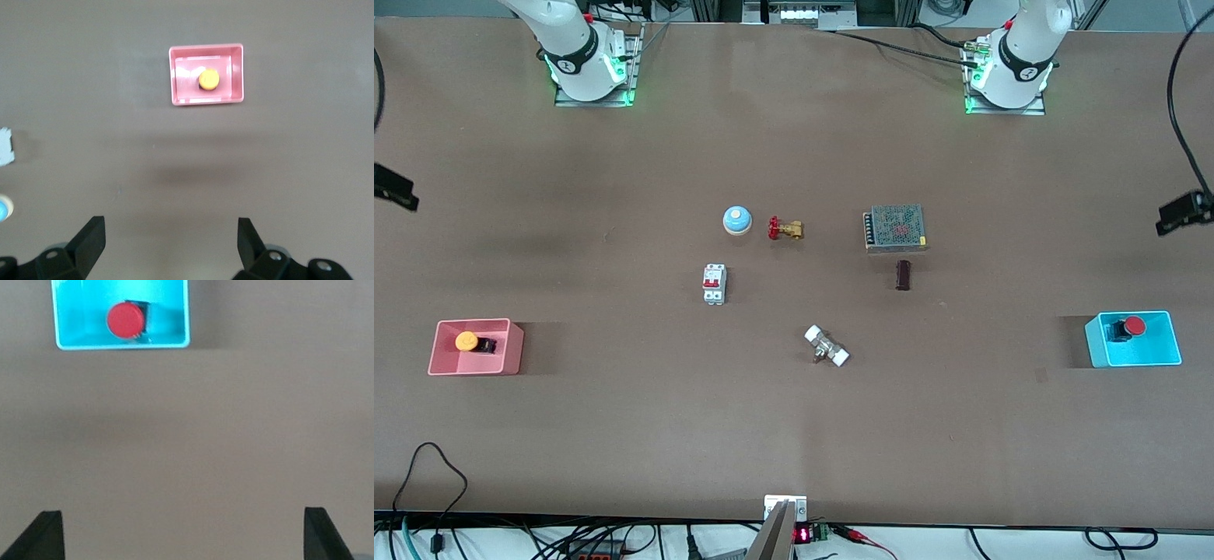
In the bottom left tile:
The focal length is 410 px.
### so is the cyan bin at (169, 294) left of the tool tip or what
yes

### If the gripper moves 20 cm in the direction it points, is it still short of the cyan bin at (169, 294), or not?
yes

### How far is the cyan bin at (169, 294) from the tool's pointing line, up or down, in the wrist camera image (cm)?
up: 11.8 cm

